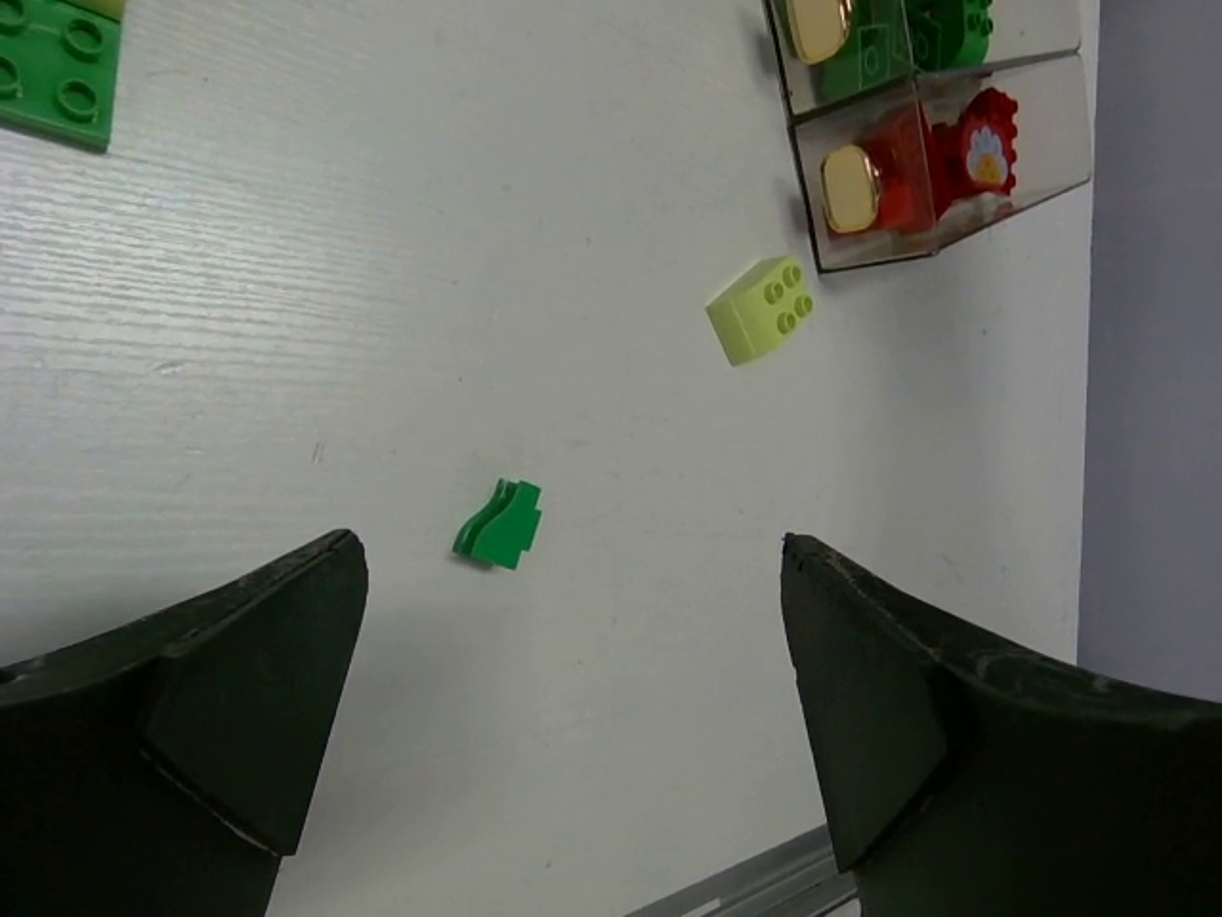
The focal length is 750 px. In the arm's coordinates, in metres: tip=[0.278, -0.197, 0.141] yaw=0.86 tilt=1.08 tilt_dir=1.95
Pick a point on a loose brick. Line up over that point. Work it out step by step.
Loose brick: at (762, 312)
Where the gripper would land: (331, 520)
Gap right in the image ≈ 0.188 m
Gap up in the image ≈ 0.090 m
Image right, in the arm's axes = (cos(yaw), sin(yaw)) = (cos(0.86), sin(0.86)) = (0.652, 0.758)
Image up, in the arm's axes = (-sin(yaw), cos(yaw)) = (-0.758, 0.652)
Move = gap right * image right + gap up * image up = 0.188 * (0.652, 0.758) + 0.090 * (-0.758, 0.652) = (0.054, 0.201) m
New position = tip + move = (0.278, -0.197) + (0.054, 0.201) = (0.332, 0.004) m
Length of the move = sqrt(0.054^2 + 0.201^2) = 0.208 m
Lined up before moving (within 0.02 m)? 0.208 >= 0.02, so no
